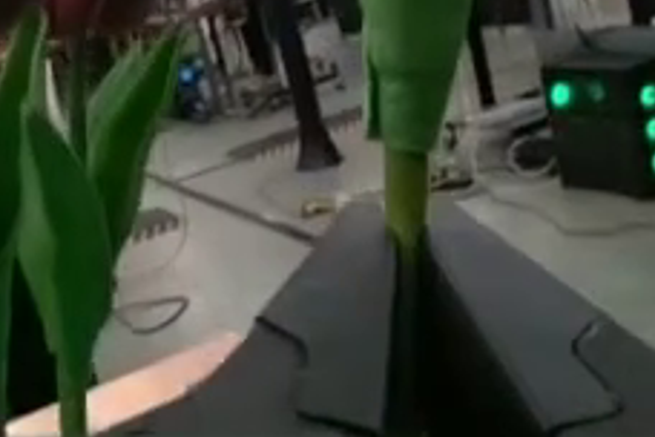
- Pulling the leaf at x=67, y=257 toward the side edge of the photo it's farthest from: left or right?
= right
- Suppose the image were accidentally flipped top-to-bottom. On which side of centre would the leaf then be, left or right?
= left
